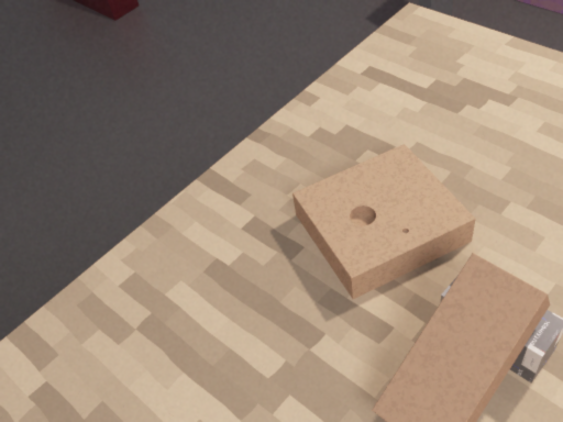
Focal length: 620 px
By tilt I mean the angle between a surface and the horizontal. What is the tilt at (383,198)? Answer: 0 deg
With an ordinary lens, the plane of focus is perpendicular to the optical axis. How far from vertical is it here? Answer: 49 deg
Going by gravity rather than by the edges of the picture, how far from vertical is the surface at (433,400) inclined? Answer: 63 deg
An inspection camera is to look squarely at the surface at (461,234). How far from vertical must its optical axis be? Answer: 90 deg
